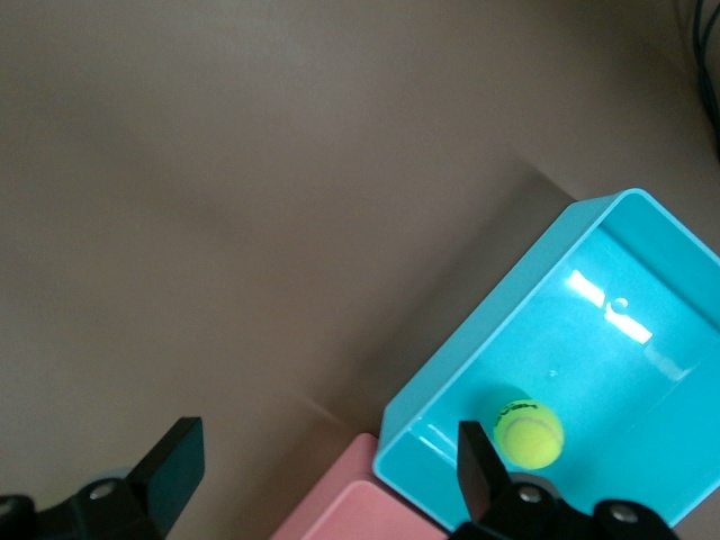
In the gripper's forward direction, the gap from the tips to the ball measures 22.9 centimeters.
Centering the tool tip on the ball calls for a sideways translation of 17.0 centimeters right.
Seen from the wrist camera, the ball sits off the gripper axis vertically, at 12.1 centimeters down.
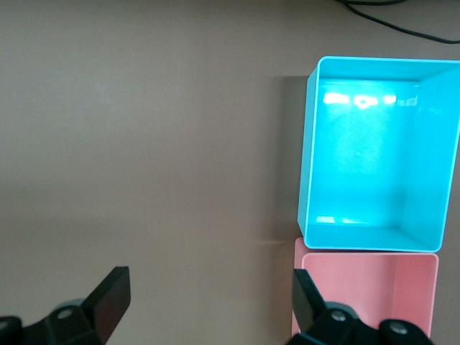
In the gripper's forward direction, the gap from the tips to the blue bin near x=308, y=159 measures 32.2 centimeters.
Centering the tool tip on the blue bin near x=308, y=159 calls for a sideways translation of 14.6 centimeters right.
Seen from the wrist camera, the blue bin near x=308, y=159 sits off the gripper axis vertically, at 4.8 centimeters up.
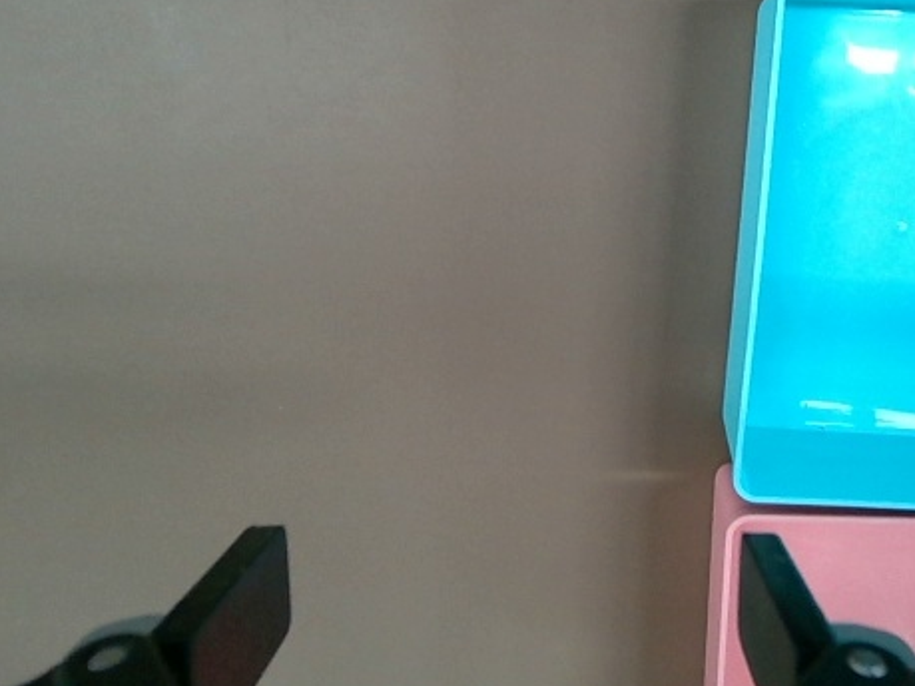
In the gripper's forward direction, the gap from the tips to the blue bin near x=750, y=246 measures 30.4 centimeters.
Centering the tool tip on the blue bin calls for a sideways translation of 12.1 centimeters right.
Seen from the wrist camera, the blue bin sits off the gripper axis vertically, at 3.8 centimeters up.
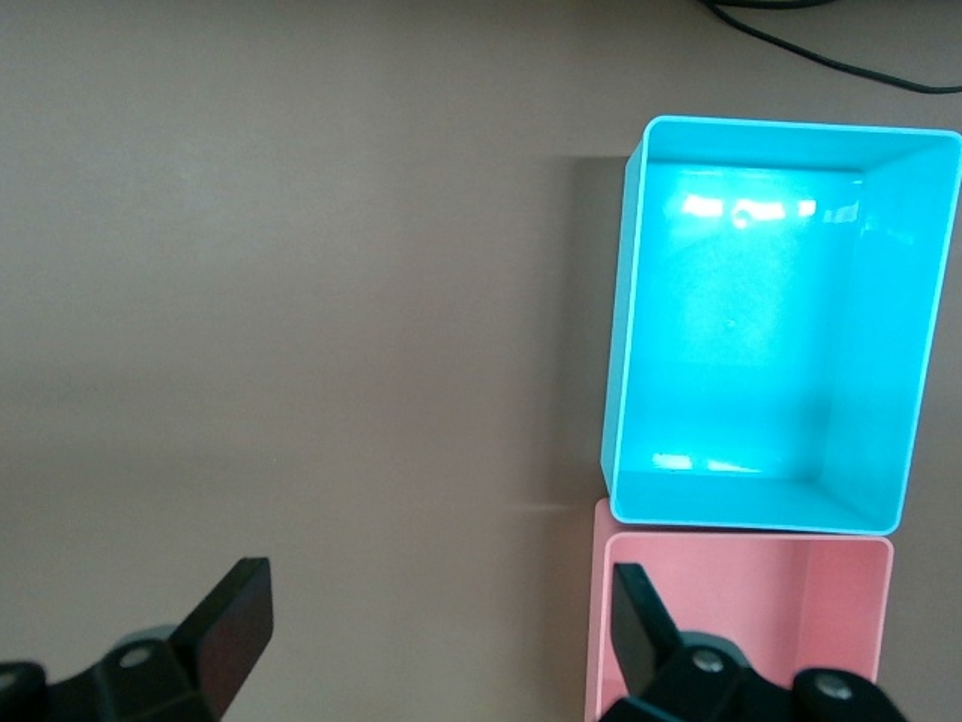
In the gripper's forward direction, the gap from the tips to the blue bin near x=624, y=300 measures 32.0 centimeters.
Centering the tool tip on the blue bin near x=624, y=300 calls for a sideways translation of 12.8 centimeters right.
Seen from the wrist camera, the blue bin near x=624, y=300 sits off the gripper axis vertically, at 7.5 centimeters up.
